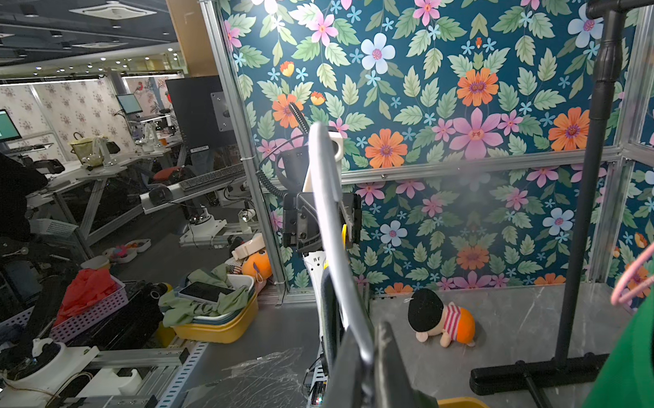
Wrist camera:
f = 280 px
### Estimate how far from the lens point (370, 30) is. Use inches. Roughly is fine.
Around 26 in

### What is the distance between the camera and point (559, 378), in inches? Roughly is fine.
Around 23 in

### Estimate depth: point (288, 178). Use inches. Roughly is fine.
Around 17 in

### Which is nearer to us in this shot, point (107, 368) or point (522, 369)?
Point (522, 369)

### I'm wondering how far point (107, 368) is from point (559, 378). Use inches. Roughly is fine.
Around 47 in

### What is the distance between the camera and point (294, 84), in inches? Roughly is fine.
Around 29 in

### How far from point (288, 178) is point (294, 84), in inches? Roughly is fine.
Around 16 in

